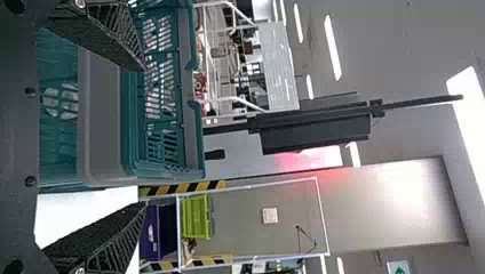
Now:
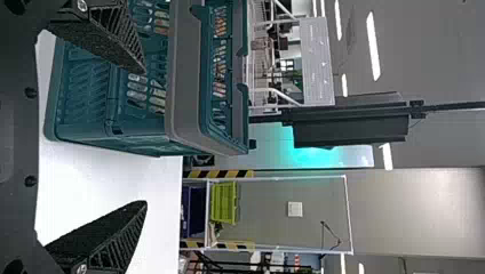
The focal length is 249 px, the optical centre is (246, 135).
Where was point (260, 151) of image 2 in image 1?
[229, 160]
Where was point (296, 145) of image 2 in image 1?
[265, 152]
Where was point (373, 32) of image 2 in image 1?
[332, 35]
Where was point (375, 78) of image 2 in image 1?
[337, 78]
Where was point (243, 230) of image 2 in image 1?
[218, 243]
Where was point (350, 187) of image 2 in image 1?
[322, 188]
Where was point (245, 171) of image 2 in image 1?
[216, 182]
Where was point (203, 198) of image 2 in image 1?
[173, 215]
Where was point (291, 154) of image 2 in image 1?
[262, 160]
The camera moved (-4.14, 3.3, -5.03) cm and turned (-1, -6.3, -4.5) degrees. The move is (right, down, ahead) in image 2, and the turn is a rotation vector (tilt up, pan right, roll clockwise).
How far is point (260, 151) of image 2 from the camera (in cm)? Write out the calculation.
In image 1: (229, 160)
Lens distortion: small
Corrected for the turn = (229, 160) rotated by (1, 6.3, 4.5) degrees = (255, 155)
Shift in x = 255 − 260 = -5 px, too small to triangulate
Depth ≈ 239.2 cm
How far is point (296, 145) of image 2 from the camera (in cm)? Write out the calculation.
In image 1: (265, 152)
Lens distortion: small
Corrected for the turn = (265, 152) rotated by (1, 6.3, 4.5) degrees = (292, 150)
Shift in y = 150 − 145 = 5 px, too small to triangulate
Depth ≈ 168.5 cm
